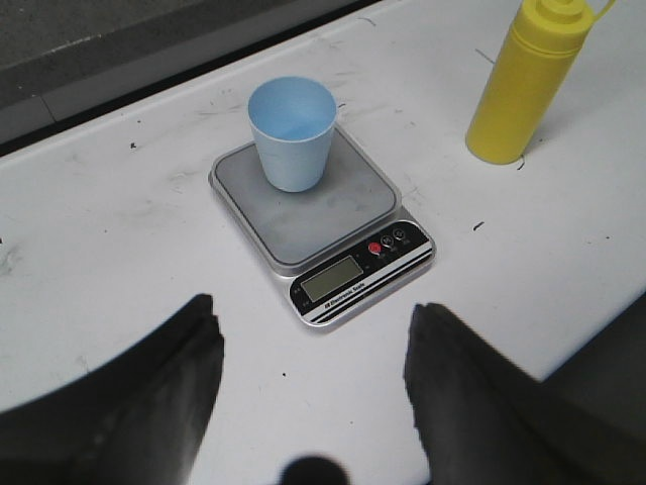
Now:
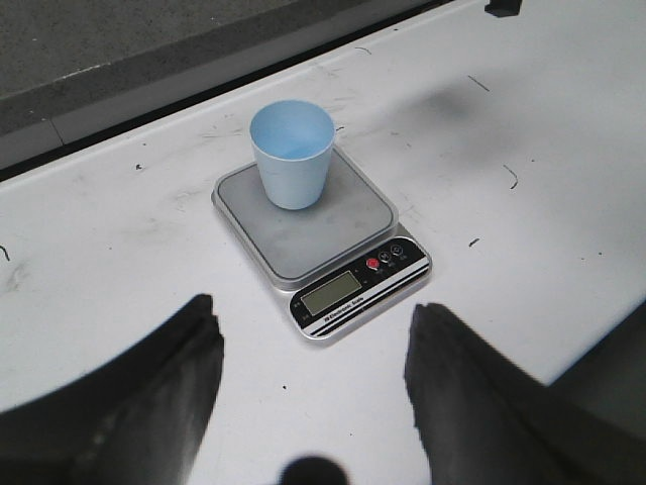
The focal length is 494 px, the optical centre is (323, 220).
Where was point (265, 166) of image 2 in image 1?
[264, 147]
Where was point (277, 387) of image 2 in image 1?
[276, 374]
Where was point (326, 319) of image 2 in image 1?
[327, 306]
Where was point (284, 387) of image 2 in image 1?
[283, 374]
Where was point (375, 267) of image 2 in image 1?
[377, 251]
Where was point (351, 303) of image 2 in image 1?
[352, 289]
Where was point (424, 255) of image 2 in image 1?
[427, 239]
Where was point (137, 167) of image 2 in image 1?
[132, 145]
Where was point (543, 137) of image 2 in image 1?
[552, 116]
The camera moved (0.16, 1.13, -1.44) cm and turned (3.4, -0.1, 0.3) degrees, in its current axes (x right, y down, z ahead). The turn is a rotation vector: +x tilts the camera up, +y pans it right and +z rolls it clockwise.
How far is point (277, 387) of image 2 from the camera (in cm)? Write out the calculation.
Match in image 1: (276, 374)
Lens distortion: small
With the camera's turn undone = (276, 374) rotated by (-3.4, 0.1, -0.3) degrees = (277, 407)
Disparity in y = 407 - 387 = 20 px
Pixels from centre = 407 - 220 = 187 px
Depth = (focal length * move down - pixels from centre * move ahead) / disparity = (494 * 1.13 - 187 * (-1.44)) / 20 = (558.22 - (-269.28)) / 20 = 827.5 / 20 = 41.4 cm
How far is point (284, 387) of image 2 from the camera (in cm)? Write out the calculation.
Match in image 1: (283, 374)
Lens distortion: small
With the camera's turn undone = (283, 374) rotated by (-3.4, 0.1, -0.3) degrees = (284, 407)
Disparity in y = 407 - 387 = 20 px
Pixels from centre = 407 - 220 = 187 px
Depth = (focal length * move down - pixels from centre * move ahead) / disparity = (494 * 1.13 - 187 * (-1.44)) / 20 = (558.22 - (-269.28)) / 20 = 827.5 / 20 = 41.4 cm
